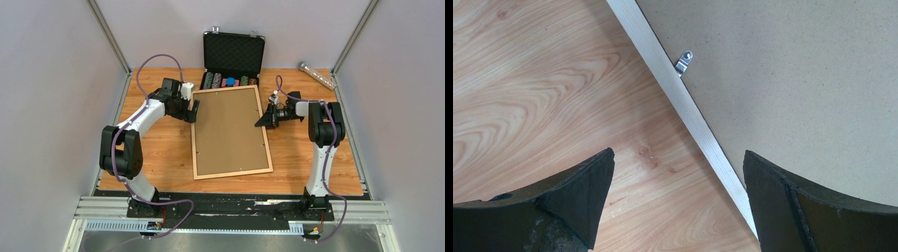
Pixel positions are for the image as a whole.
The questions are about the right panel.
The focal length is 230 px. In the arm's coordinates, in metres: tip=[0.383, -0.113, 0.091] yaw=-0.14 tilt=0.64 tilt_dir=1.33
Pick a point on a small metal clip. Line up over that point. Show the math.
Small metal clip: pixel (683, 60)
Where the gripper would land: (672, 124)
Offset right in the image ≈ 0.011 m
Offset up in the image ≈ 0.062 m
Image right, in the arm's axes = (cos(yaw), sin(yaw)) = (cos(-0.14), sin(-0.14)) = (0.990, -0.140)
Image up, in the arm's axes = (-sin(yaw), cos(yaw)) = (0.140, 0.990)
Move = offset right × image right + offset up × image up = 0.011 × (0.990, -0.140) + 0.062 × (0.140, 0.990) = (0.020, 0.060) m
New position = tip + move = (0.383, -0.113) + (0.020, 0.060) = (0.403, -0.053) m
Distance to move = √(0.020² + 0.060²) = 0.063 m
Lined up before moving (within 0.02 m)? 0.063 ≥ 0.02, so no
